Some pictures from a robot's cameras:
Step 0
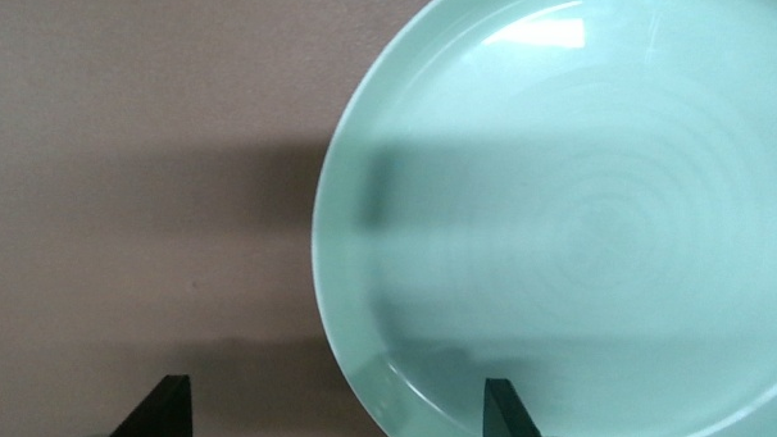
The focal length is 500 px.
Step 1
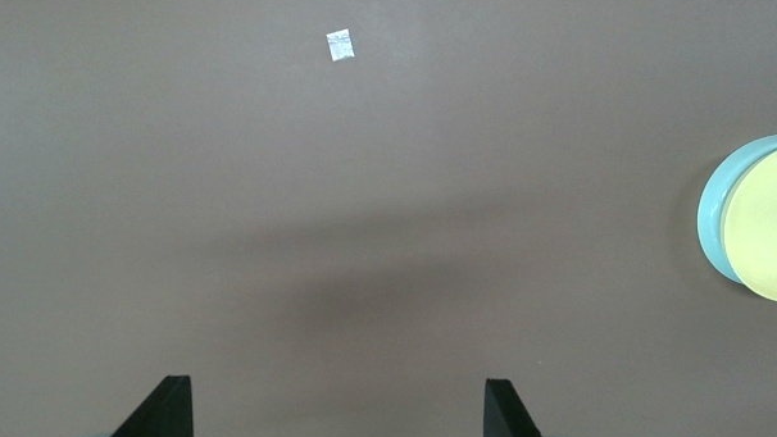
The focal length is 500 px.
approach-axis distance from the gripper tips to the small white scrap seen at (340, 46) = 389mm
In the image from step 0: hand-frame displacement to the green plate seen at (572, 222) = Right 75mm, then up 56mm, then back 1mm
